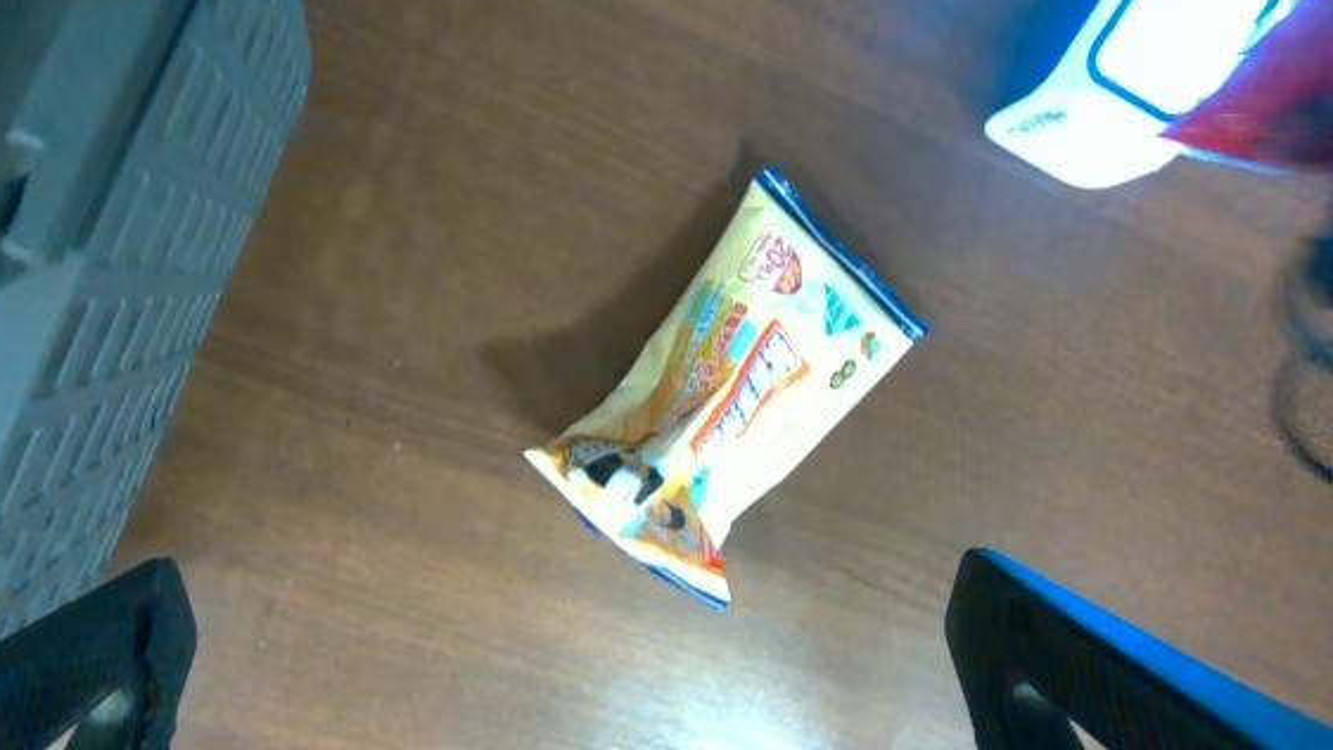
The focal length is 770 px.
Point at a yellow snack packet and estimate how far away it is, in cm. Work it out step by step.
Pixel: (729, 380)
Edge pixels: (613, 542), (850, 257)
Span in the image = sqrt((850 - 613)^2 + (542 - 257)^2) = 371 px
Real span ≈ 20.5 cm
Depth = focal length * real span / span in the image = 770 * 20.5 / 371 = 42.5 cm
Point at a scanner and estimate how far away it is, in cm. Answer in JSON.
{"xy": [1132, 51], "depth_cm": 40.6}
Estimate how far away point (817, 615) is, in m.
0.458
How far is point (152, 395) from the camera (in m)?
0.319
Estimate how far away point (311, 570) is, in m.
0.414
